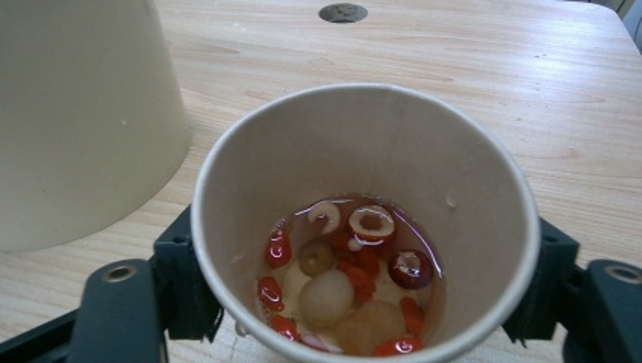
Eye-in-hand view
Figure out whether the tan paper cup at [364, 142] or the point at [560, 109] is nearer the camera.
Looks like the tan paper cup at [364, 142].
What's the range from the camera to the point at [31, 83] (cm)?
Around 11.5 cm.
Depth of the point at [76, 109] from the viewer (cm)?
Looks like 13.0 cm.
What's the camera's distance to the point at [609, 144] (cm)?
19.3 cm from the camera.
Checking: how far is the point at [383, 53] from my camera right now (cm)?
Roughly 27.5 cm from the viewpoint.
